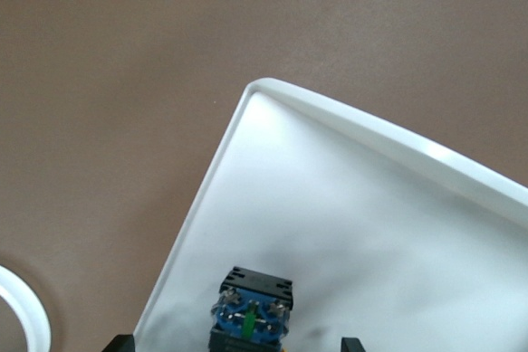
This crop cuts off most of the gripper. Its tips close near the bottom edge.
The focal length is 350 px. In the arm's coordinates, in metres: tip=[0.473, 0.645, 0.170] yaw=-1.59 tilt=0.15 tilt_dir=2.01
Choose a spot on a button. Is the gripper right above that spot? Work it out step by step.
Button: pixel (247, 330)
Going straight down, the gripper lands at: (241, 343)
Error right in the image: about 0.003 m
Error up in the image: about 0.006 m
Image right, in the arm's axes = (cos(yaw), sin(yaw)) = (cos(-1.59), sin(-1.59)) = (-0.019, -1.000)
Image up, in the arm's axes = (-sin(yaw), cos(yaw)) = (1.000, -0.019)
Move = error right * image right + error up * image up = 0.003 * (-0.019, -1.000) + 0.006 * (1.000, -0.019) = (0.006, -0.003) m
Target = tip + move = (0.473, 0.645) + (0.006, -0.003) = (0.479, 0.642) m
Distance to move = sqrt(0.006^2 + (-0.003)^2) = 0.007 m
Lined up (within 0.02 m)? 0.007 < 0.02, so yes
